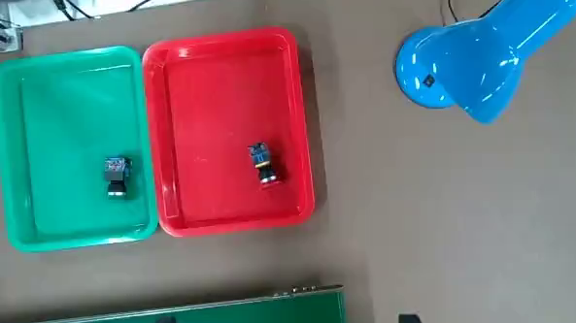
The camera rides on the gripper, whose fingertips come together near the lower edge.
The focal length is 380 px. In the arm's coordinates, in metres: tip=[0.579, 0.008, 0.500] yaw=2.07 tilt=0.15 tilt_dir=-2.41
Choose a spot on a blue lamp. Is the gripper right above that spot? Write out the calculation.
Blue lamp: pixel (491, 44)
Spot straight below the gripper: (318, 226)
Gap right in the image ≈ 0.165 m
Gap up in the image ≈ 0.187 m
Image right, in the arm's axes = (cos(yaw), sin(yaw)) = (cos(2.07), sin(2.07)) = (-0.479, 0.878)
Image up, in the arm's axes = (-sin(yaw), cos(yaw)) = (-0.878, -0.479)
Move = gap right * image right + gap up * image up = 0.165 * (-0.479, 0.878) + 0.187 * (-0.878, -0.479) = (-0.243, 0.055) m
Goal = tip + move = (0.579, 0.008) + (-0.243, 0.055) = (0.336, 0.063) m
Length of the move = sqrt((-0.243)^2 + 0.055^2) = 0.249 m
Lined up (within 0.02 m)? 0.249 >= 0.02, so no
